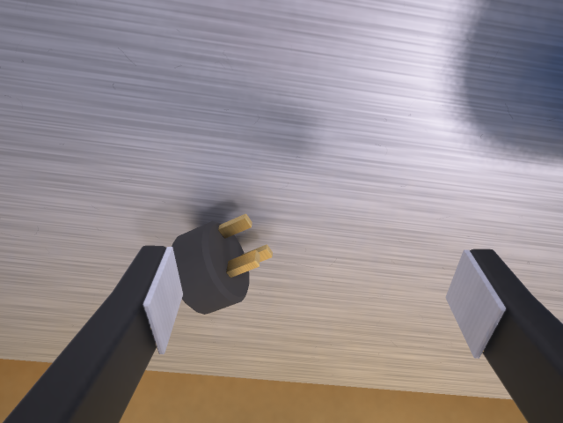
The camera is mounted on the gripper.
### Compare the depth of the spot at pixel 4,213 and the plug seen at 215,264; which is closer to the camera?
the plug seen at 215,264

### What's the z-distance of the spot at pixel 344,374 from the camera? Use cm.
27 cm

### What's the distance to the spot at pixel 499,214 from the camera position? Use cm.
19 cm

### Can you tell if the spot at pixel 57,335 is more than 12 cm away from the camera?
yep

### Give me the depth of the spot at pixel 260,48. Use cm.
15 cm

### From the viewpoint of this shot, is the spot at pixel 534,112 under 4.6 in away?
nope

